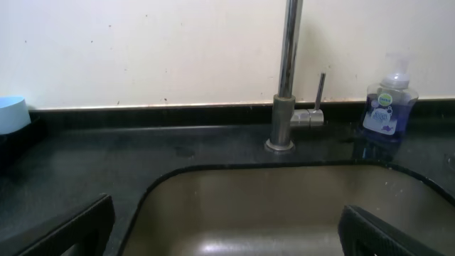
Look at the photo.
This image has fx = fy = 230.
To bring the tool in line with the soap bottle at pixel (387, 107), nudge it right.
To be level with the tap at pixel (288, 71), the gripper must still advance 29.0 centimeters.
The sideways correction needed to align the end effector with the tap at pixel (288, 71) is 8.9 centimeters to the right.
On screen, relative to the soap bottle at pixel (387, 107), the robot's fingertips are lower.
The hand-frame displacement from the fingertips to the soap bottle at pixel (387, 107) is 27.8 centimeters to the right, 8.0 centimeters down and 31.3 centimeters forward.
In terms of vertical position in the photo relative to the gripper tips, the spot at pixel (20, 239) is further down.
